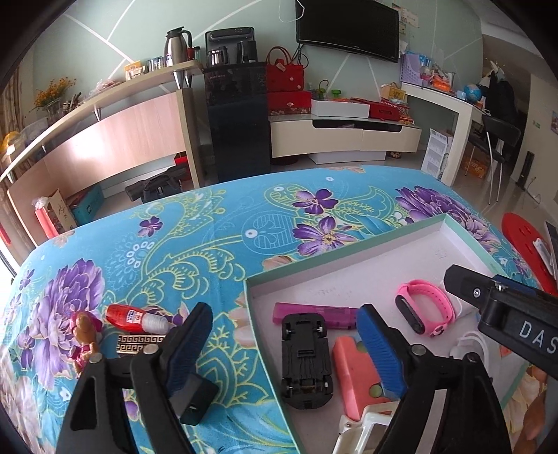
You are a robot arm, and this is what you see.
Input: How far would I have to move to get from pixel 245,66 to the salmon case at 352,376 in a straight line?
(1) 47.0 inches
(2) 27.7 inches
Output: 1
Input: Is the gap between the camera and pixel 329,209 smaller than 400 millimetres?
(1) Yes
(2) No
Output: 1
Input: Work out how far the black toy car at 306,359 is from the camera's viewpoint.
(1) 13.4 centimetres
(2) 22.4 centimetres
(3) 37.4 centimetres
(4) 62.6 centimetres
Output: 1
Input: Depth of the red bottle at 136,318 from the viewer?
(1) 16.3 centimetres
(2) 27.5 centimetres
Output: 1
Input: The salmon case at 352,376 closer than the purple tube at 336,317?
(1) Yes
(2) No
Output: 1
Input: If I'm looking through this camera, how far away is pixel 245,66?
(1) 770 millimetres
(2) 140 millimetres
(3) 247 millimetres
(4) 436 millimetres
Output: 1
